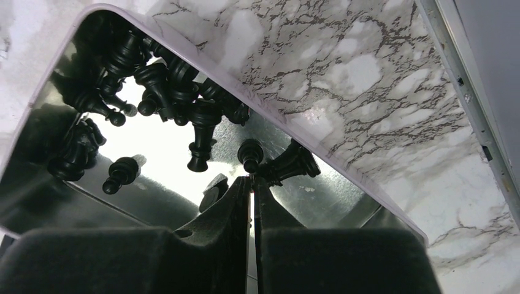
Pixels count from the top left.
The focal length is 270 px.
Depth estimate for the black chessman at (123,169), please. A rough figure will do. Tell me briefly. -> The camera sees the black chessman at (123,169) at a depth of 16 cm.
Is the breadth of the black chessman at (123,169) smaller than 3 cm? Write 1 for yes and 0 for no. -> 1
